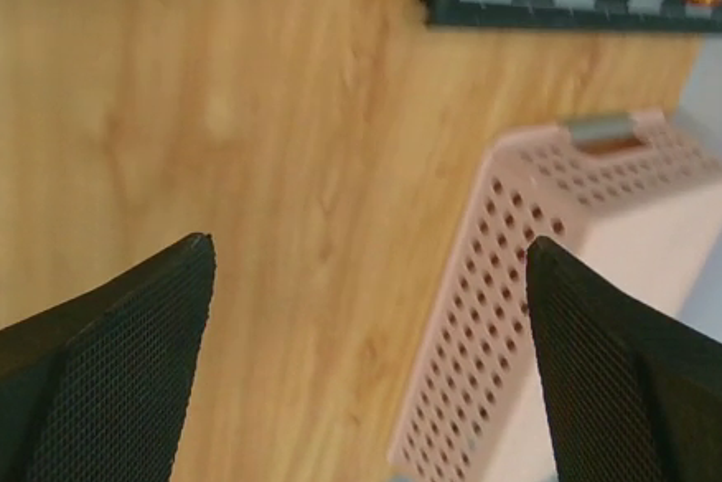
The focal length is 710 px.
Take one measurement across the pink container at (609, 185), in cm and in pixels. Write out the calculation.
Real size ≈ 33.1 cm
Edge pixels: (400, 471), (666, 122)
Size in pixels = sqrt((666 - 400)^2 + (471 - 122)^2) = 439 px
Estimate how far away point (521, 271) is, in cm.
42.7
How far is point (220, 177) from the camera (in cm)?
31.1
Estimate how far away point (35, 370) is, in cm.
7.9
